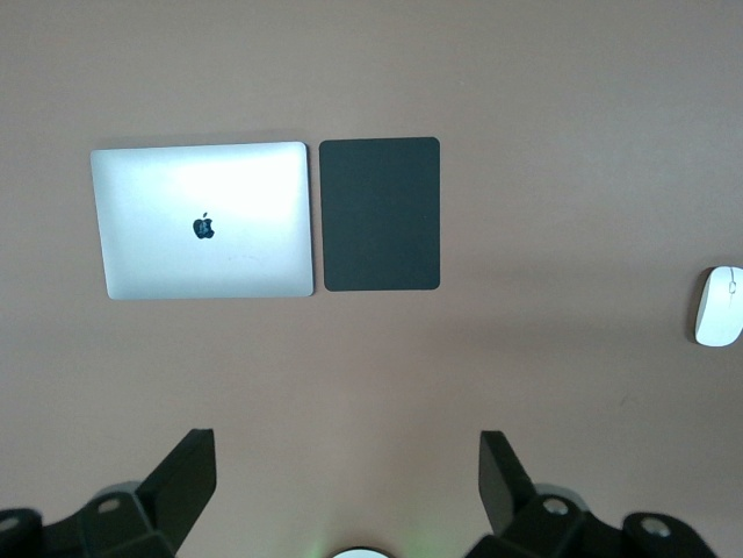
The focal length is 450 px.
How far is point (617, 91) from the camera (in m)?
0.58
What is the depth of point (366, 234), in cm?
62.7
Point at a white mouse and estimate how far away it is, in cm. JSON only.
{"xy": [721, 307], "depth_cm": 60.6}
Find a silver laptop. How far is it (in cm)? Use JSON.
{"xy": [207, 221], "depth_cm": 62.6}
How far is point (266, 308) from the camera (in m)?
0.65
